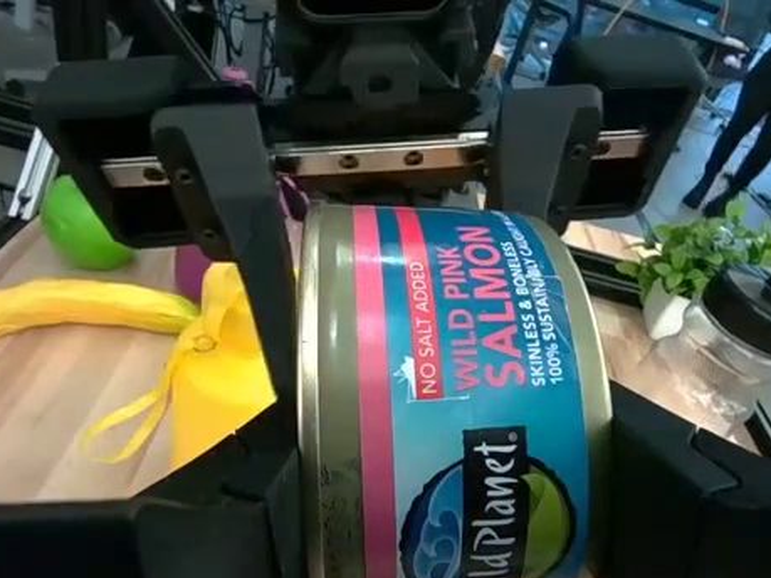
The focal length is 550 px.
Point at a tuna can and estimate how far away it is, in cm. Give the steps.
Location: (456, 404)
Edge pixels: (299, 404), (608, 404)
Apparent size = 608 - 299 = 309 px
Actual size ≈ 4.4 cm
Distance = focal length · actual size / apparent size = 550 · 4.4 / 309 = 7.8 cm
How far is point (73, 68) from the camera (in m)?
0.150
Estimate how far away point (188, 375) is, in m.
0.261
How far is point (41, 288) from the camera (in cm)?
40.0
